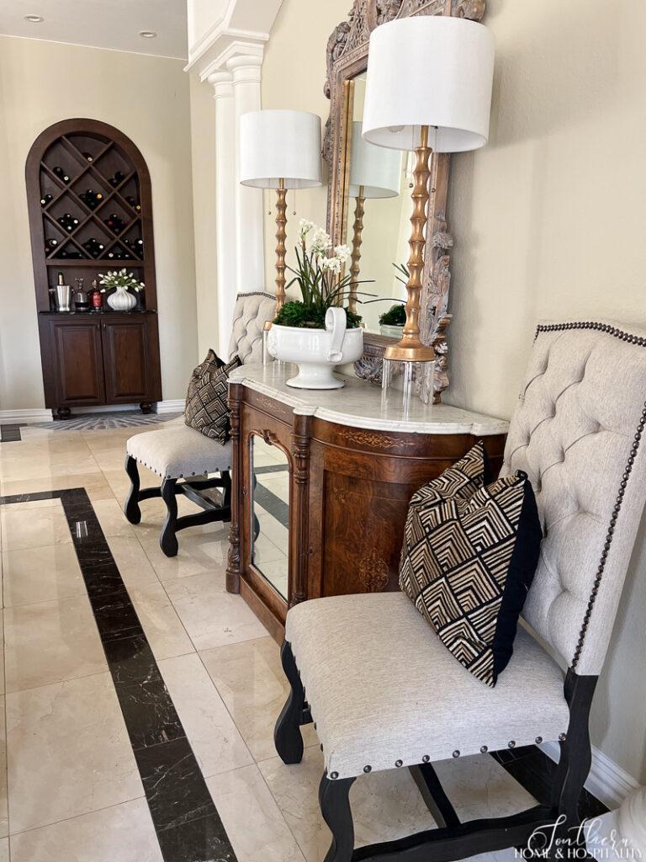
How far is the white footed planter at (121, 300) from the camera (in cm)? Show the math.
Opposite edges: (107, 299), (136, 299)
Real span ≈ 27.7 cm
Span in the image = 136 - 107 = 29 px
Focal length ≈ 670 px
Distance = focal length × real span / span in the image = 670 × 27.7 / 29 = 640.0 cm
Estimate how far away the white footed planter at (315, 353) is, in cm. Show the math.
Opposite edges: (267, 346), (363, 346)
Real span ≈ 34.8 cm
Span in the image = 363 - 267 = 96 px
Distance = focal length × real span / span in the image = 670 × 34.8 / 96 = 242.9 cm
